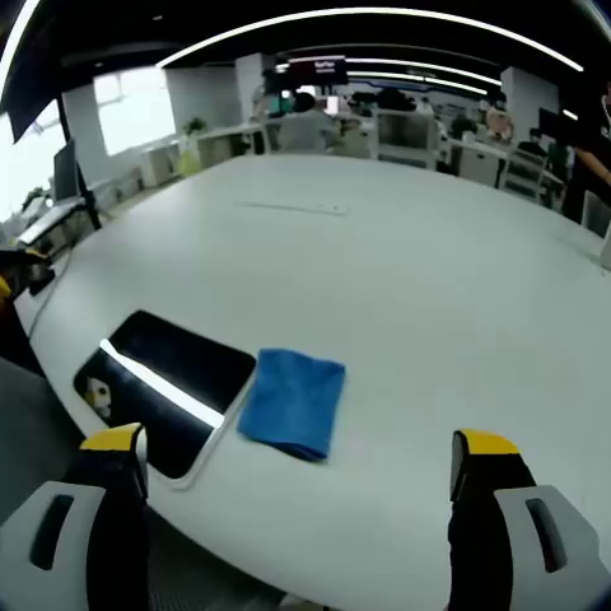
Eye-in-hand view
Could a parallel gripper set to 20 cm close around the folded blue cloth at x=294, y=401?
Yes.
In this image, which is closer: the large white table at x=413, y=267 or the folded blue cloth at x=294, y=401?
folded blue cloth
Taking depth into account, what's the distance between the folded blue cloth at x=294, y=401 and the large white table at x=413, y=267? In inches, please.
11.1
